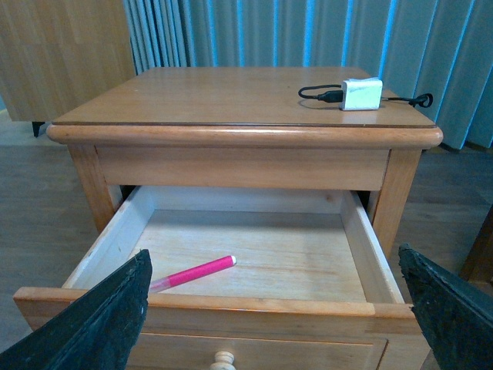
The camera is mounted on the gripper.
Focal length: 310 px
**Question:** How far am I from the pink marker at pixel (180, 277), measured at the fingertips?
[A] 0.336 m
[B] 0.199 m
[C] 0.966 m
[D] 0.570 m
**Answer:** [A] 0.336 m

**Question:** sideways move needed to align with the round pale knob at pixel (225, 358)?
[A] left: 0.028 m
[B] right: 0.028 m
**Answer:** [A] left: 0.028 m

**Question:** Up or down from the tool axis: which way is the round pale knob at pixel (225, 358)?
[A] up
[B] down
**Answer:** [B] down

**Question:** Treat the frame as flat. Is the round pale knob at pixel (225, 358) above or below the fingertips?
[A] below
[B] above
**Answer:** [A] below

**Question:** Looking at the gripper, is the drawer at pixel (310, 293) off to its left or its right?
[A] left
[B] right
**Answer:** [B] right

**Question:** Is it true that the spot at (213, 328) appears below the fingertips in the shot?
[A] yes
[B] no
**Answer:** [A] yes

